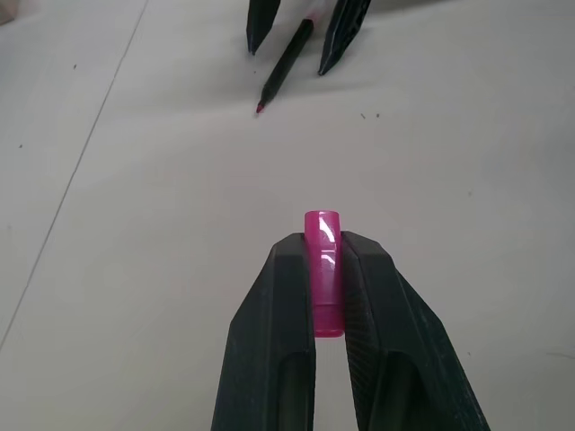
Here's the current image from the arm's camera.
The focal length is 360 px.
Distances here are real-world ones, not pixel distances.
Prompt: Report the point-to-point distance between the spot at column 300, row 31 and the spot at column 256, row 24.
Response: About 0.038 m

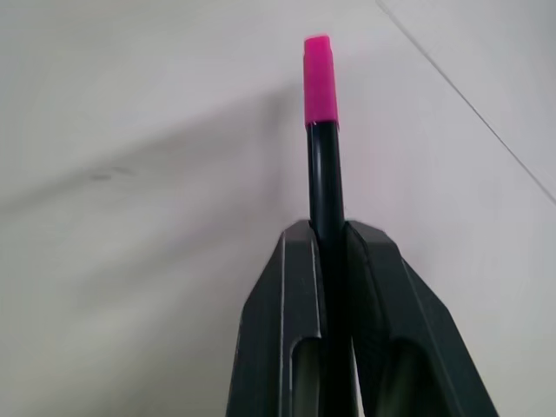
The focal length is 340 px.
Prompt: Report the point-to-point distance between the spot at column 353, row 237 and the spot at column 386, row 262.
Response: About 0.012 m

